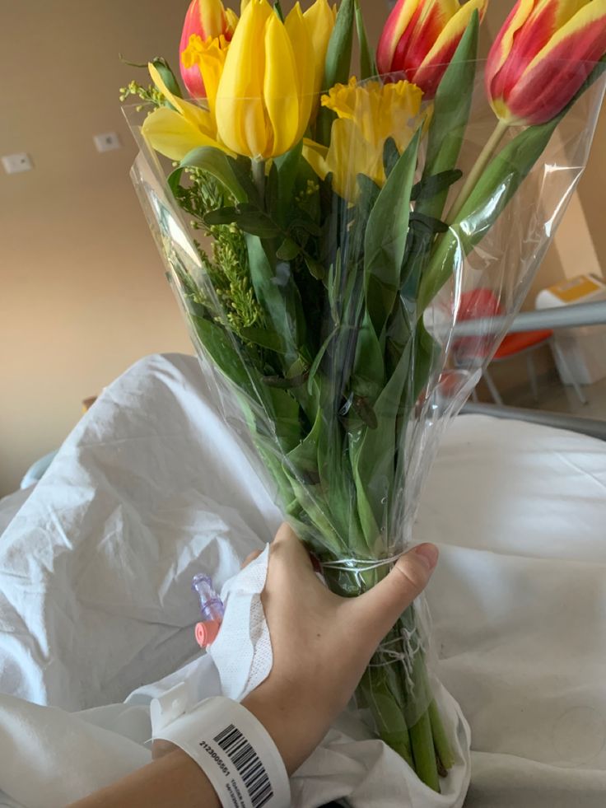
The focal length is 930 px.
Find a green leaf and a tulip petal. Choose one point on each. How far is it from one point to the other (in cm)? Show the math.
Green leaf: at (450, 114), depth ≈ 44.1 cm
Tulip petal: at (281, 86), depth ≈ 41.5 cm
Offset across the image ≈ 8.0 cm
Depth offset = 44.1 - 41.5 = 2.6 cm
Straight-line distance = √(offset across the image² + depth offset²) = √(8.0² + 2.6²) = 8.4 cm
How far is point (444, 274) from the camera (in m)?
0.47
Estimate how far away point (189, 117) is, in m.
0.44
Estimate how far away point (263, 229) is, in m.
0.44
